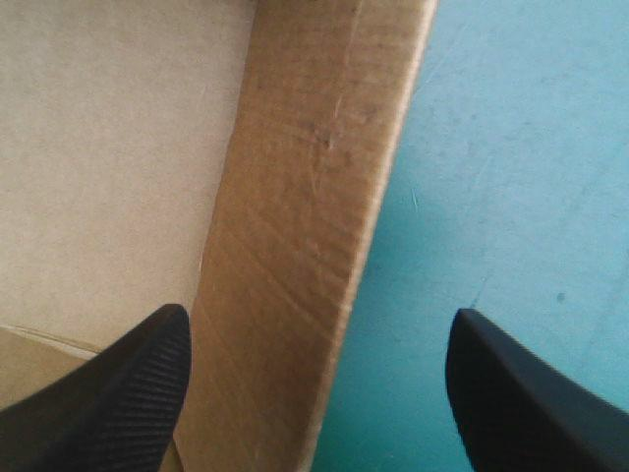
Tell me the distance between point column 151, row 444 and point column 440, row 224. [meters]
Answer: Somewhere around 0.148 m.
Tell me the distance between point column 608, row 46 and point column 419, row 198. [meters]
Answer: Somewhere around 0.095 m.
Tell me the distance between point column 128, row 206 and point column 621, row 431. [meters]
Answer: Somewhere around 0.200 m.
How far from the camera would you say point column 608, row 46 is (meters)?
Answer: About 0.196 m from the camera.
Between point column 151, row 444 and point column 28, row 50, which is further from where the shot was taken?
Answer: Looks like point column 28, row 50.
